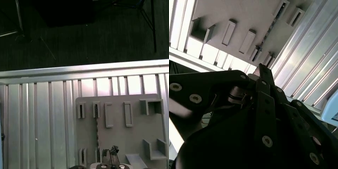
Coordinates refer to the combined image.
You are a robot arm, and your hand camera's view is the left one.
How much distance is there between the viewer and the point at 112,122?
341 mm

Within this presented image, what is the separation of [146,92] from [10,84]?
35.2 cm

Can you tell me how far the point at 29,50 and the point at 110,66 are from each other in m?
1.011

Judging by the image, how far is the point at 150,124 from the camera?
341 millimetres

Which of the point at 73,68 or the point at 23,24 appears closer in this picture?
the point at 73,68

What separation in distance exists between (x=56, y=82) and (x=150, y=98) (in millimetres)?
239

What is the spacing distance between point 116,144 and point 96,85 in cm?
15.5

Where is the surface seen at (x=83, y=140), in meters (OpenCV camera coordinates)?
(-0.002, 0.140, 0.345)

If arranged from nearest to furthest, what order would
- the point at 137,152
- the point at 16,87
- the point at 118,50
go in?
the point at 137,152, the point at 16,87, the point at 118,50

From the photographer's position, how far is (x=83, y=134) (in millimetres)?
345

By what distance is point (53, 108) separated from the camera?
0.357 meters

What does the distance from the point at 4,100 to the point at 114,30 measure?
1.059 metres

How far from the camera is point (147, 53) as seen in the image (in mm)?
1126

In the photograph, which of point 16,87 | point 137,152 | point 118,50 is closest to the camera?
point 137,152

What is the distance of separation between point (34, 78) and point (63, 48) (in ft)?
2.812

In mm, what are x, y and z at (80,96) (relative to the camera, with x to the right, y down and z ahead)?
(-11, 32, 355)

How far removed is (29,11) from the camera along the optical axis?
1218 mm

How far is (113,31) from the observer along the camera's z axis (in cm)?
117.3

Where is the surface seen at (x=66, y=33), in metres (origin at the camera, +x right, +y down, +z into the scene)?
(-0.149, -0.430, 1.189)

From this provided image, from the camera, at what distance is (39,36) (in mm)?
1196

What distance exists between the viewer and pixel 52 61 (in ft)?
3.810

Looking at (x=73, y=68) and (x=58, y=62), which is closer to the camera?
(x=73, y=68)

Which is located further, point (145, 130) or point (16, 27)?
point (16, 27)
